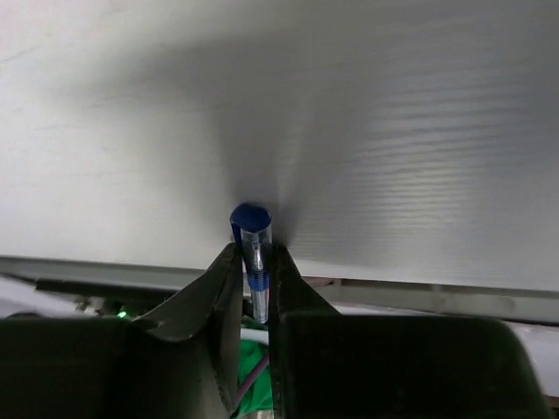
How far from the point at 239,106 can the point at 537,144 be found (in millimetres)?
53

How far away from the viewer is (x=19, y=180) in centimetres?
12.4

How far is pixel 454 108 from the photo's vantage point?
63 millimetres

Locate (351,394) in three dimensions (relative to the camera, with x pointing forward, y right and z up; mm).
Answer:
(30, 6, -15)

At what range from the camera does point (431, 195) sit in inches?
3.54

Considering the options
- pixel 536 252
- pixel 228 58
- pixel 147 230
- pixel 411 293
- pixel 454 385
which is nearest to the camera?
pixel 454 385

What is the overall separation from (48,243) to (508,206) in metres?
0.206

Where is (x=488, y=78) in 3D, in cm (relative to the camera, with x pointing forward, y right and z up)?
(5.6, 3.0, 1.9)

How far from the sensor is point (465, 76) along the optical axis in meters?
0.056

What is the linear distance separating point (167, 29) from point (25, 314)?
594mm

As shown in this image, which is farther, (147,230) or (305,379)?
(147,230)

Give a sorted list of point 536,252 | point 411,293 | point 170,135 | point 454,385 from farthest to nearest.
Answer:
point 411,293 > point 536,252 > point 170,135 > point 454,385

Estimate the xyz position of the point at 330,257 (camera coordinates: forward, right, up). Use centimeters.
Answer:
(14.4, 1.9, -1.8)

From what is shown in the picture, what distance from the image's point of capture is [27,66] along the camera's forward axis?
0.229ft

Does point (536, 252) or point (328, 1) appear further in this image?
point (536, 252)

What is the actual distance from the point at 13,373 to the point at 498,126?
7.3 centimetres

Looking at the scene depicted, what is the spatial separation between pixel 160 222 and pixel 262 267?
1.58 inches

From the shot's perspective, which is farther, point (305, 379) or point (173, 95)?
point (173, 95)

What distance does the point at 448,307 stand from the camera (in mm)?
186

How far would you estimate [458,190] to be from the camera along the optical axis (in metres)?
0.085

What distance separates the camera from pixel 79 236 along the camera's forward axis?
0.175m

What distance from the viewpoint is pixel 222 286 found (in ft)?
0.326

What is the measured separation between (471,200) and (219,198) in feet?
0.213
